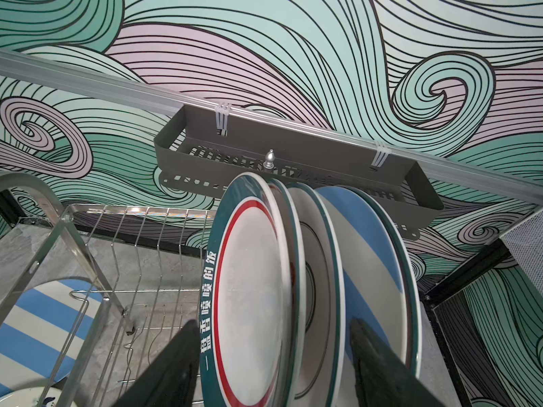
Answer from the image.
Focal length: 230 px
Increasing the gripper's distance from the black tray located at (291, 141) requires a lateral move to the left.
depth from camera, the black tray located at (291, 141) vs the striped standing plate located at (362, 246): farther
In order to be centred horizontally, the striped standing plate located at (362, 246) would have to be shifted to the left.
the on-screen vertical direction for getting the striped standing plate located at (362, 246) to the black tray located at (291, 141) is up
